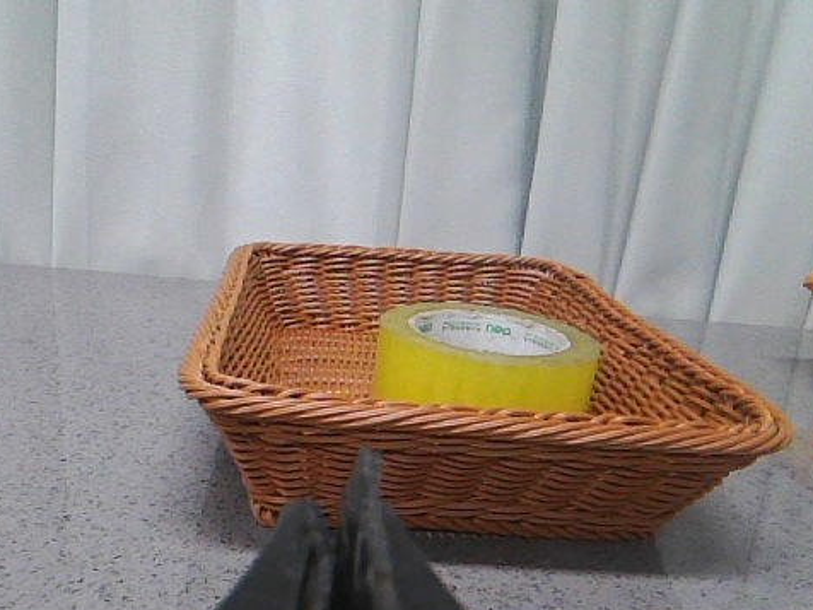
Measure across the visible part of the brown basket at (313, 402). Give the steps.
True size ≈ 24.2 cm
Edges: (179, 379), (778, 407)
Size in the image = √((778 − 179)² + (407 − 379)²) = 600 px
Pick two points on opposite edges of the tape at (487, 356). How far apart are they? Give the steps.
True size ≈ 10.5 cm
Edges: (378, 349), (596, 363)
Size in the image = √((596 − 378)² + (363 − 349)²) = 218 px
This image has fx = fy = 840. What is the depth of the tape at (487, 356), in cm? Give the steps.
Distance from the camera = focal length × true size ÷ size in the image = 840 × 10.5 ÷ 218 = 40.5 cm
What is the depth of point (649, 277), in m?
0.793
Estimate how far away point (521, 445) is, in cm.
30.6
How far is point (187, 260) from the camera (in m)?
0.779
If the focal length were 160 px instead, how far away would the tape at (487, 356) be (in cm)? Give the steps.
Distance from the camera = focal length × true size ÷ size in the image = 160 × 10.5 ÷ 218 = 7.7 cm
